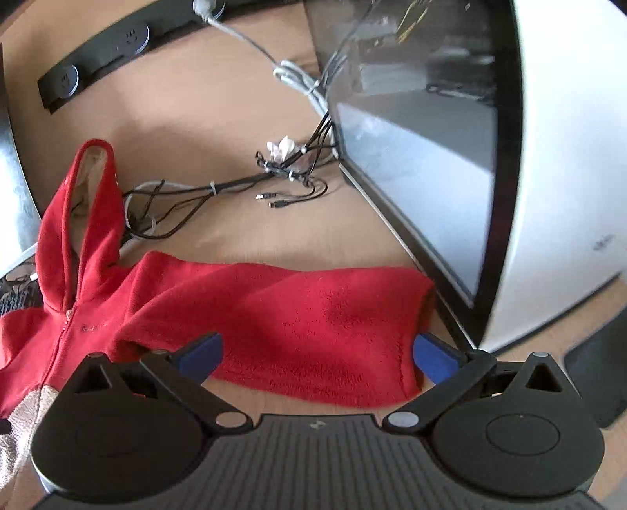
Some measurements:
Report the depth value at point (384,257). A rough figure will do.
28 cm

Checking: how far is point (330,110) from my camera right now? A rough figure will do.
33 cm

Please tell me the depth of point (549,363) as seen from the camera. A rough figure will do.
7 cm

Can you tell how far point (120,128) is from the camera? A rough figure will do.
31 cm

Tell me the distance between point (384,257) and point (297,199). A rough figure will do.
17 cm

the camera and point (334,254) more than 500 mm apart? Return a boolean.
false

